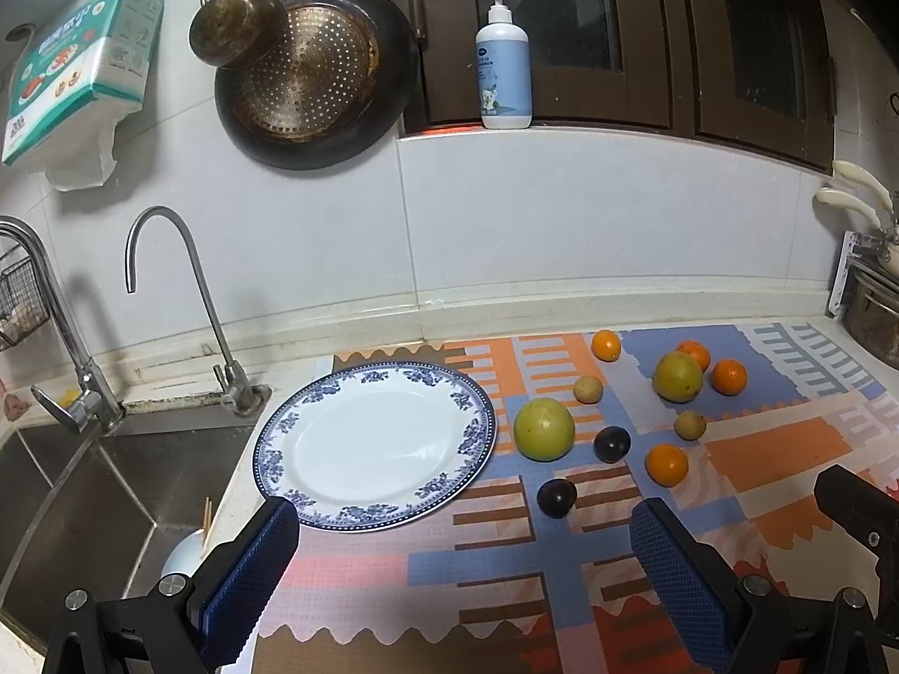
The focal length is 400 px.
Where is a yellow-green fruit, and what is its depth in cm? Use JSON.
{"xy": [543, 427], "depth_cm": 30.0}
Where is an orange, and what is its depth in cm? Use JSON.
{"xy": [667, 462], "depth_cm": 27.0}
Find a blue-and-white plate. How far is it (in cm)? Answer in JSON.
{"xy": [376, 444], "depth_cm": 34.5}
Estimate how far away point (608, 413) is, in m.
0.359
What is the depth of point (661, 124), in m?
0.423
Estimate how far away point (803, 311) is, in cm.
50.5
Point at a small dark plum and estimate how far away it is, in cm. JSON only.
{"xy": [558, 495], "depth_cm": 26.4}
